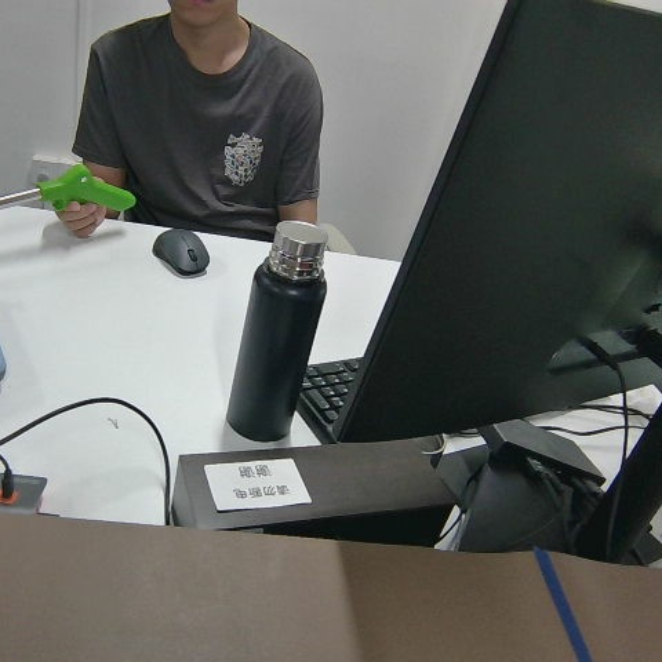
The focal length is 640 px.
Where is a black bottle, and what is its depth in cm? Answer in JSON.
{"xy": [277, 333], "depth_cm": 59.1}
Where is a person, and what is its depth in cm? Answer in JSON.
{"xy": [200, 112], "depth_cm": 118.5}
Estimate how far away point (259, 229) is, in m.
1.280
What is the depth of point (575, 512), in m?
0.605
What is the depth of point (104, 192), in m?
0.940
